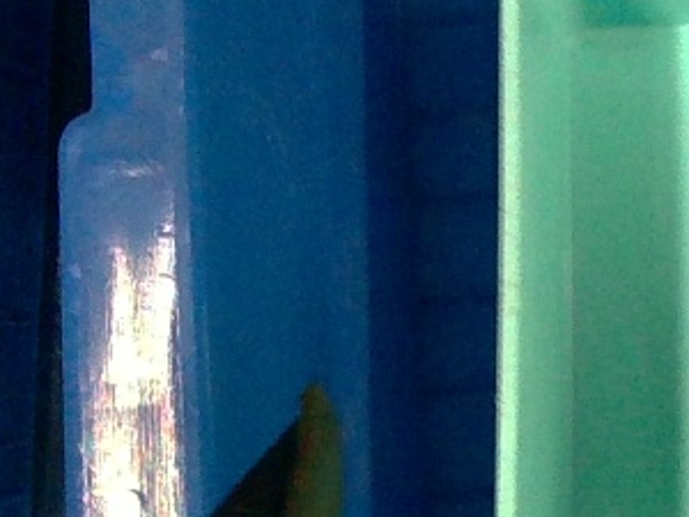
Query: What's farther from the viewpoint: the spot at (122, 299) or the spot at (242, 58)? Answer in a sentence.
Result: I think the spot at (242, 58).
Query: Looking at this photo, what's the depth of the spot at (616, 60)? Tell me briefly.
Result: Roughly 0.289 m from the viewpoint.
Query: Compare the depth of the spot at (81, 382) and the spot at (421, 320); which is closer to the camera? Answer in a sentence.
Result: The spot at (81, 382) is closer.
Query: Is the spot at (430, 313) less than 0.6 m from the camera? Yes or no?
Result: Yes
